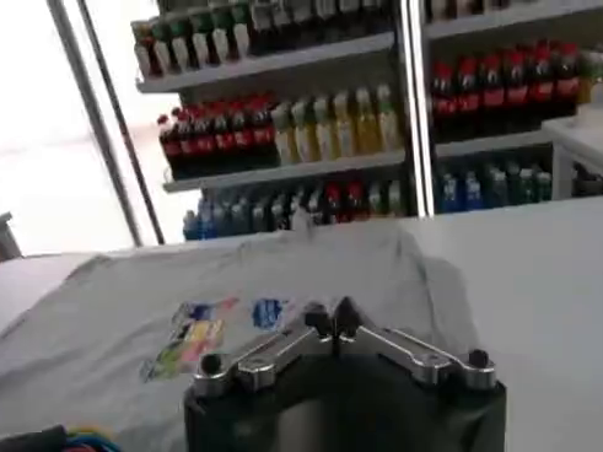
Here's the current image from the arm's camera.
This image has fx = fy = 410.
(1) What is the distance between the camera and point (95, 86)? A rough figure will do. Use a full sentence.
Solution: The camera is separated from point (95, 86) by 2.1 m.
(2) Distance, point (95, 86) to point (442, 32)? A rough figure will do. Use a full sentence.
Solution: The direct distance between point (95, 86) and point (442, 32) works out to 1.8 m.
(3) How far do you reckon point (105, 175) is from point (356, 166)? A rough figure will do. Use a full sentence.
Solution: Point (105, 175) and point (356, 166) sit about 1.6 m from each other.
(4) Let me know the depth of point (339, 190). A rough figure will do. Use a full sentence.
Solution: The range from the camera to point (339, 190) is 1.5 m.
